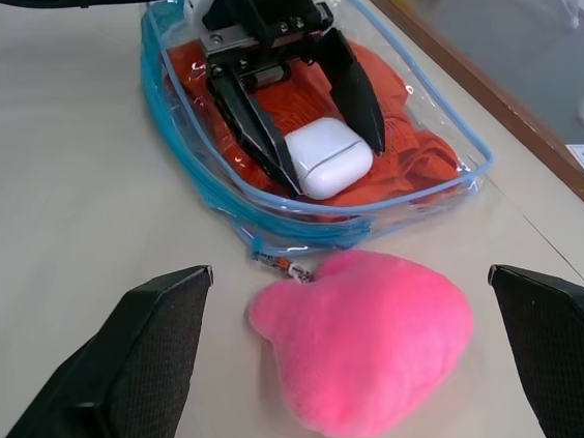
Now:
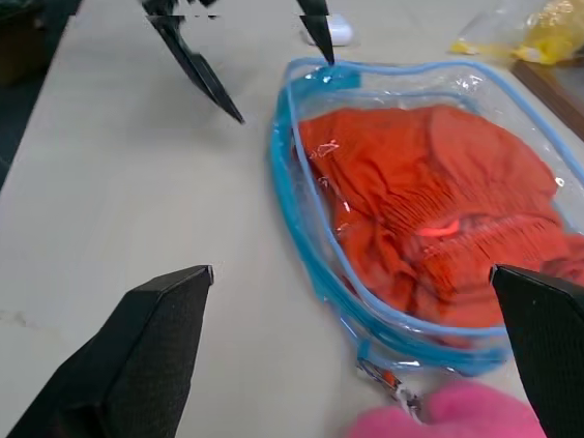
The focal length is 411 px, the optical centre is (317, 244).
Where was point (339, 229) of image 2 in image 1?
[220, 143]
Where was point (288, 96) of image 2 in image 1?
[152, 23]
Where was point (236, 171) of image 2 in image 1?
[108, 103]
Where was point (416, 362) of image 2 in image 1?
[304, 247]
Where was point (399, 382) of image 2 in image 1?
[290, 262]
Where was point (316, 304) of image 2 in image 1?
[210, 214]
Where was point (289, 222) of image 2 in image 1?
[172, 143]
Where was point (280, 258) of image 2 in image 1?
[169, 179]
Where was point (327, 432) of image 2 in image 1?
[236, 312]
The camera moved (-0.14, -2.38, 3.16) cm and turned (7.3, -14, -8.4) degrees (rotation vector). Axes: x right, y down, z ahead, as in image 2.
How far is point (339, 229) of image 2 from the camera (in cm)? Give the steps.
Same point in image 1: (220, 143)
Lens distortion: small
With the camera's turn undone = (220, 143) rotated by (-7.3, 14, 8.4) degrees = (334, 194)
Disparity in y = 194 − 229 = -35 px
Pixels from centre = 194 − 244 = -50 px
Depth = (focal length × move down − pixels from centre × move ahead) ÷ disparity = (411 × (-2.38) − (-50) × 3.16) ÷ (-35) = (-978.18 − (-158)) ÷ (-35) = -820.18 ÷ (-35) = 23.4 cm
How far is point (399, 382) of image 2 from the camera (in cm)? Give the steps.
Same point in image 1: (290, 262)
Lens distortion: small
With the camera's turn undone = (290, 262) rotated by (-7.3, 14, 8.4) degrees = (385, 319)
Disparity in y = 319 − 382 = -63 px
Pixels from centre = 319 − 244 = 75 px
Depth = (focal length × move down − pixels from centre × move ahead) ÷ disparity = (411 × (-2.38) − 75 × 3.16) ÷ (-63) = (-978.18 − 237) ÷ (-63) = -1215.18 ÷ (-63) = 19.3 cm
